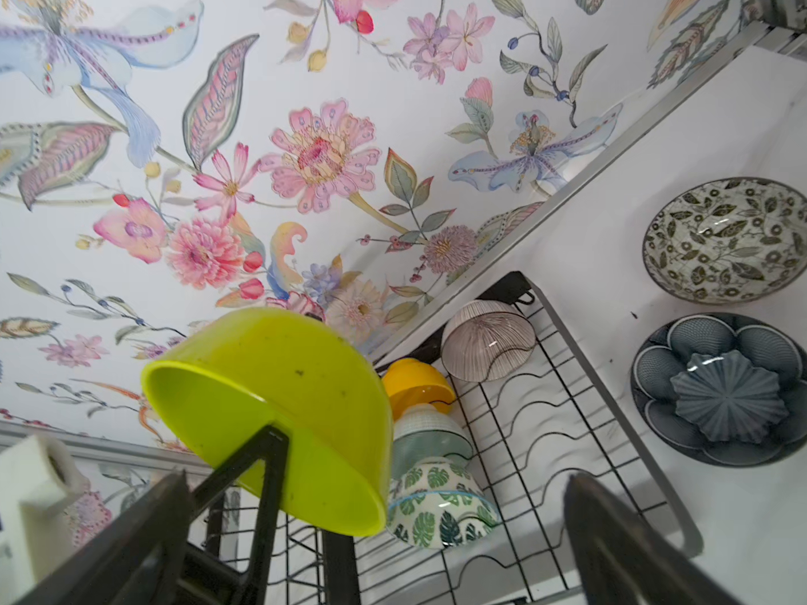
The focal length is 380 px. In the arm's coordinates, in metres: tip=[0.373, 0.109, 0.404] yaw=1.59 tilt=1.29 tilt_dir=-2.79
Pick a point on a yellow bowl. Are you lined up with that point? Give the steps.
Yellow bowl: pixel (414, 382)
Spot straight below the gripper: (747, 566)
Gap right in the image ≈ -0.223 m
Gap up in the image ≈ 0.184 m
Image right, in the arm's axes = (cos(yaw), sin(yaw)) = (cos(1.59), sin(1.59)) = (-0.019, 1.000)
Image up, in the arm's axes = (-sin(yaw), cos(yaw)) = (-1.000, -0.019)
Move = gap right × image right + gap up × image up = -0.223 × (-0.019, 1.000) + 0.184 × (-1.000, -0.019) = (-0.180, -0.226) m
New position = tip + move = (0.373, 0.109) + (-0.180, -0.226) = (0.193, -0.117) m
Distance to move = √((-0.180)² + (-0.226)²) = 0.289 m
Lined up (within 0.02 m)? 0.289 ≥ 0.02, so no
